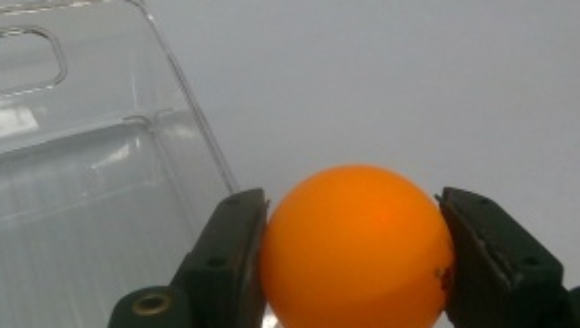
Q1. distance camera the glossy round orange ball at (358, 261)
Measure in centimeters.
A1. The distance between the lens and the glossy round orange ball at (358, 261) is 8 centimeters.

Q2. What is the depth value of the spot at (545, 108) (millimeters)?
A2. Measured from the camera, the spot at (545, 108) is 317 millimeters away.

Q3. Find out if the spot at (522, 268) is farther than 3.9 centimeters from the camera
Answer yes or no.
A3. yes

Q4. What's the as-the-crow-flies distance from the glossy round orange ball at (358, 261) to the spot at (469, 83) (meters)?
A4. As the crow flies, the glossy round orange ball at (358, 261) to the spot at (469, 83) is 0.27 meters.

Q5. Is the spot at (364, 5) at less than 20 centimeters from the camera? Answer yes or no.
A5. no

